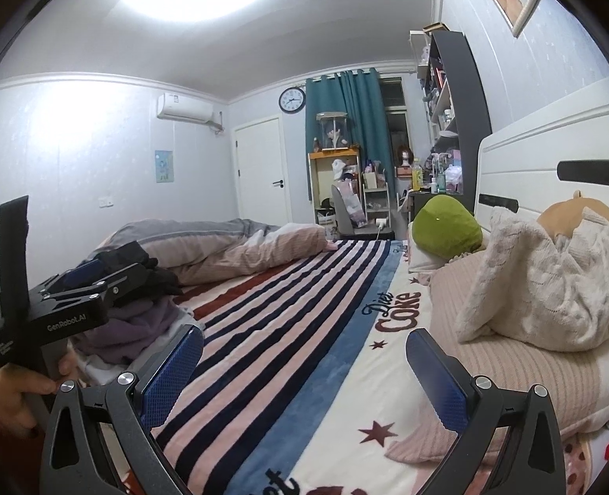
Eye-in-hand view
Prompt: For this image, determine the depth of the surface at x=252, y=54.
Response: 2.184 meters.

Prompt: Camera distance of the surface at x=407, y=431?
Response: Close to 0.257 meters.

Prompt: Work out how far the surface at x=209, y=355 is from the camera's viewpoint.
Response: Estimated at 0.492 meters.

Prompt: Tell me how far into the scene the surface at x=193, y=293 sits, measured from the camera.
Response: The surface at x=193, y=293 sits about 0.851 meters away.

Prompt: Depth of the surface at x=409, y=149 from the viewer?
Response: Around 2.753 meters.

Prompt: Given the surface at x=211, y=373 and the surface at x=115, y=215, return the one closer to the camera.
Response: The surface at x=211, y=373.

